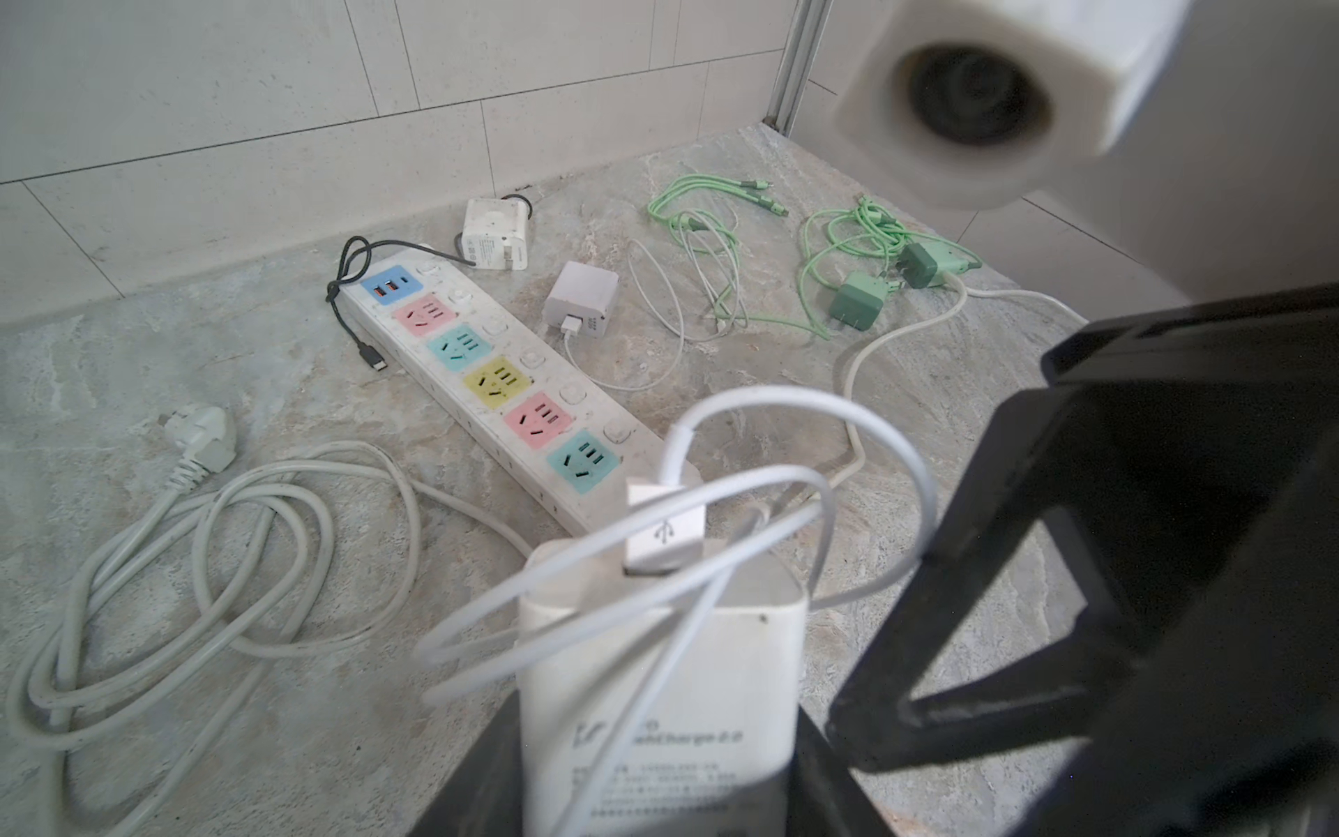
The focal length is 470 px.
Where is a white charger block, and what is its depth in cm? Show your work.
Location: (583, 291)
Opposite edges: (550, 290), (612, 307)
Size in pixels = sqrt((612 - 550)^2 + (307 - 290)^2) = 64 px
Actual size ≈ 5.2 cm
Depth = focal length * actual size / size in pixels = 470 * 5.2 / 64 = 38.2 cm
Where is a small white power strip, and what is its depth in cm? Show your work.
Location: (555, 431)
Opposite edges: (464, 426), (540, 339)
Size in pixels = sqrt((540 - 464)^2 + (426 - 339)^2) = 116 px
Actual size ≈ 8.2 cm
Depth = focal length * actual size / size in pixels = 470 * 8.2 / 116 = 33.2 cm
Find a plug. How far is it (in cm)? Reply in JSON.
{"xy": [202, 431], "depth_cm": 28.3}
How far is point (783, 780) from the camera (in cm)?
7.5
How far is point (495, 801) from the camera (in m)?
0.067
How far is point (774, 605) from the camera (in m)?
0.071
